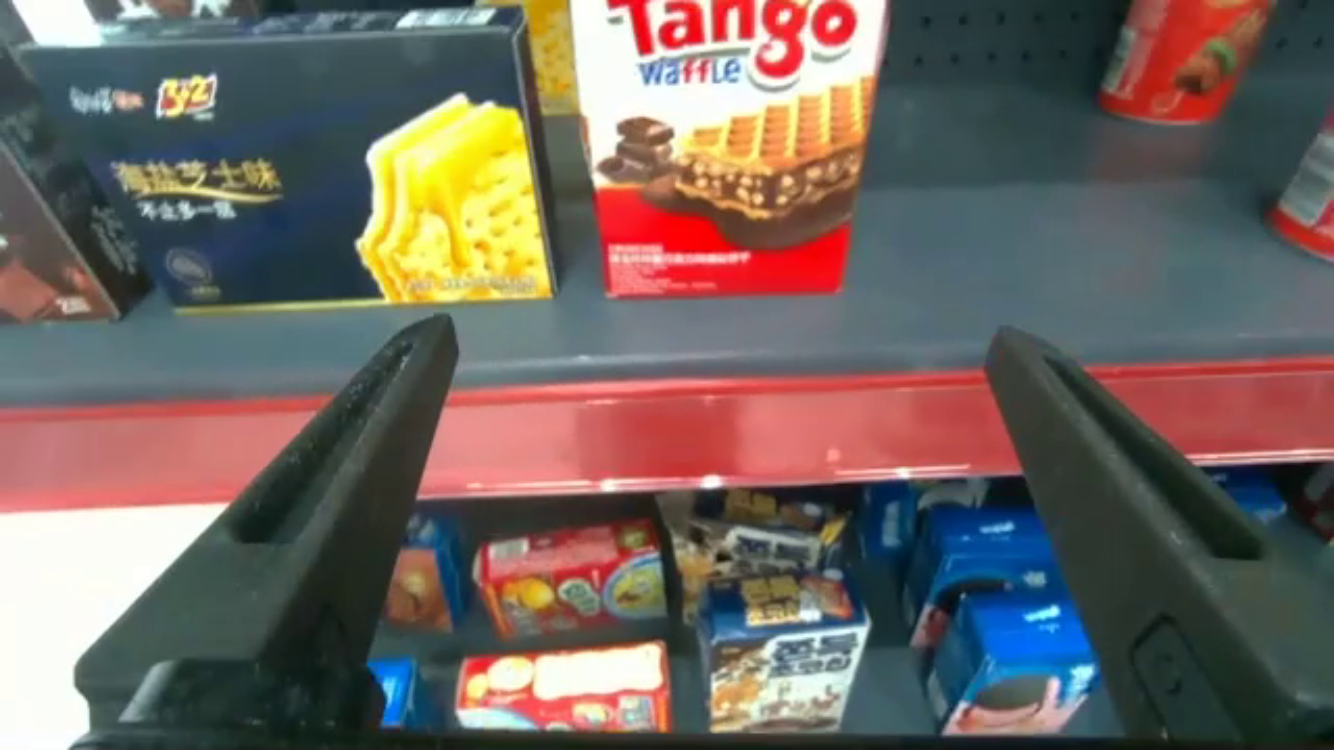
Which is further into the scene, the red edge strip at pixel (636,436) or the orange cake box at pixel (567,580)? I think the orange cake box.
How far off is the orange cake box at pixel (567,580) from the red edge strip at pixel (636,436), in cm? Around 36.8 cm.
